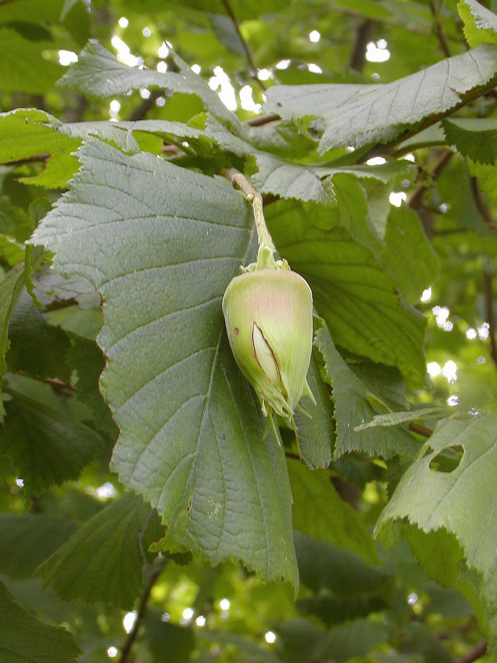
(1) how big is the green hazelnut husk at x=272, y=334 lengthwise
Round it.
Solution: 0.04 m
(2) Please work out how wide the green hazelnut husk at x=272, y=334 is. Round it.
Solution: 0.02 m
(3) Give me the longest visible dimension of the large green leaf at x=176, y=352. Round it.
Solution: 0.10 m
